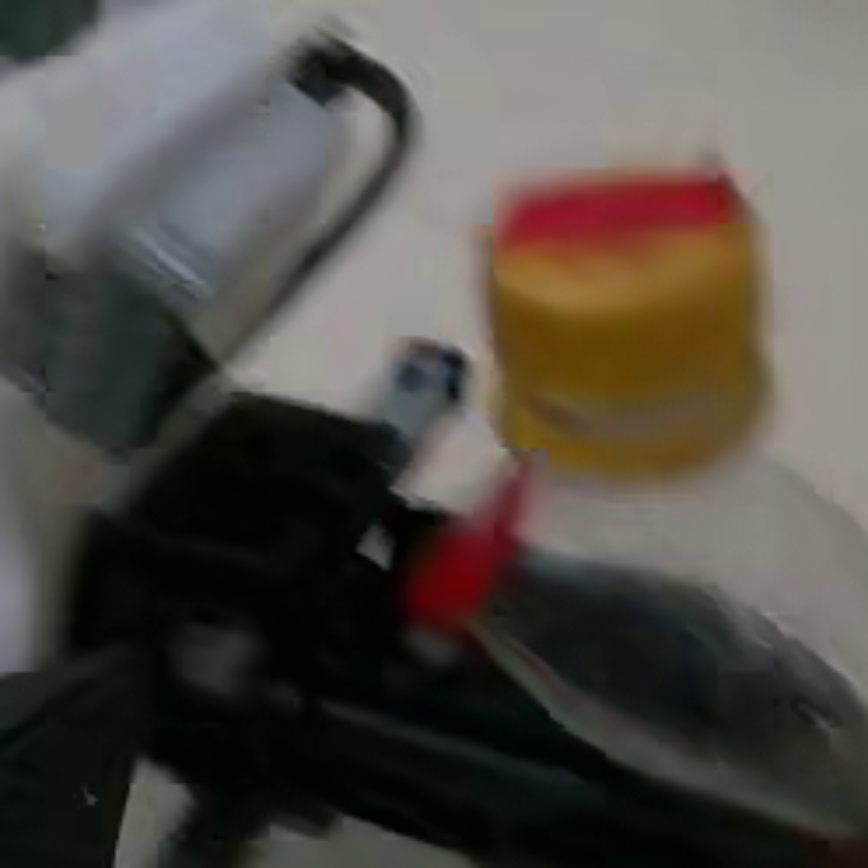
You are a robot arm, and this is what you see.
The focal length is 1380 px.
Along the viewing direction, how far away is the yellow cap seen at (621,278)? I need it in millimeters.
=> Somewhere near 144 millimeters.
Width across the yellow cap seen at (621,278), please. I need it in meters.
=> 0.029 meters, roughly.
